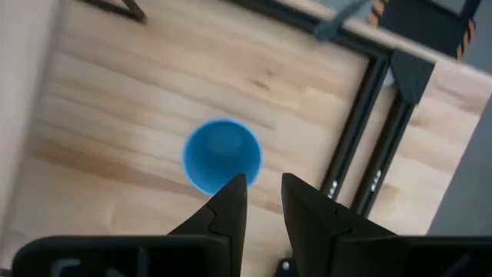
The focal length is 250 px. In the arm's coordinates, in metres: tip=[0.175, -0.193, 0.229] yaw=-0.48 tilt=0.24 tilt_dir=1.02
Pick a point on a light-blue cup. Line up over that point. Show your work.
Light-blue cup: pixel (223, 147)
Where the gripper would land: (251, 141)
Gap right in the image ~ -0.030 m
Gap up in the image ~ -0.009 m
Image right, in the arm's axes = (cos(yaw), sin(yaw)) = (cos(-0.48), sin(-0.48)) = (0.887, -0.462)
Image up, in the arm's axes = (-sin(yaw), cos(yaw)) = (0.462, 0.887)
Move = gap right * image right + gap up * image up = -0.030 * (0.887, -0.462) + (-0.009) * (0.462, 0.887) = (-0.031, 0.006) m
Goal = tip + move = (0.175, -0.193) + (-0.031, 0.006) = (0.144, -0.187) m
Length of the move = sqrt((-0.031)**2 + 0.006**2) = 0.032 m
Lined up to begin with (within 0.02 m)? 0.032 >= 0.02, so no
